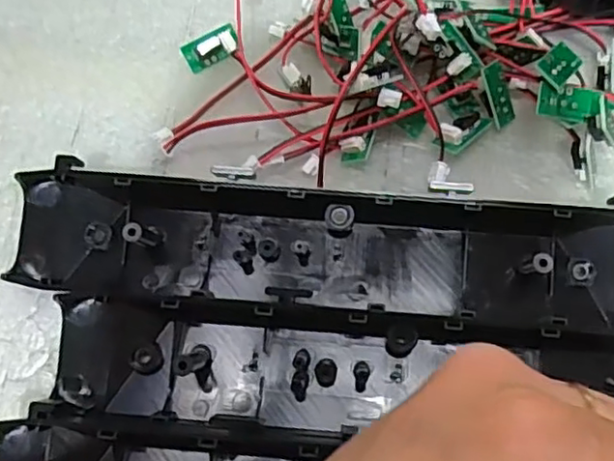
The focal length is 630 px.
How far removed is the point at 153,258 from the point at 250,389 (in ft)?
0.24

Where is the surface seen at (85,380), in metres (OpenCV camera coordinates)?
(-0.090, 0.061, 0.261)

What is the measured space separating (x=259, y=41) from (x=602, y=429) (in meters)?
0.26

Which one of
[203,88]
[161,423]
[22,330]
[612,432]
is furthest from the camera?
[203,88]

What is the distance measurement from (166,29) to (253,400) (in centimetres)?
19.5

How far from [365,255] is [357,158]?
4.7 centimetres

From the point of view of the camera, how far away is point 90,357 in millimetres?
262

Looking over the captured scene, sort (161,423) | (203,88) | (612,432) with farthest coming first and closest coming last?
(203,88) > (161,423) > (612,432)

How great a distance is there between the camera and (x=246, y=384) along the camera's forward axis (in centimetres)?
26.0

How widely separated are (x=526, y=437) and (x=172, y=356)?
17.1 centimetres

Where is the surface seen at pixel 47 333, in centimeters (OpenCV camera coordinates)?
(-11.0, 4.4, 27.4)

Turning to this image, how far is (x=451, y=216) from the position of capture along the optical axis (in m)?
0.27

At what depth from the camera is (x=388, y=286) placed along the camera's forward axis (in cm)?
27.1

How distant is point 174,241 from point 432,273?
11.4 centimetres

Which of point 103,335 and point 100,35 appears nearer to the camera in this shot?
point 103,335

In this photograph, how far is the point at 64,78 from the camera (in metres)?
0.32

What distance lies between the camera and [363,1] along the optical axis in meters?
0.33

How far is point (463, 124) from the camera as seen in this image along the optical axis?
289 mm

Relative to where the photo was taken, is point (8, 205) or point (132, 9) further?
point (132, 9)

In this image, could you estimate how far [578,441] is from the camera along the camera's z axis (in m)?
0.12

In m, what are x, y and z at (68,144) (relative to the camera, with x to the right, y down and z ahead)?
(-0.113, -0.041, 0.307)

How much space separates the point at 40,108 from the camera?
1.039 ft

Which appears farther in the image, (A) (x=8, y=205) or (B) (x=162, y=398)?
(A) (x=8, y=205)
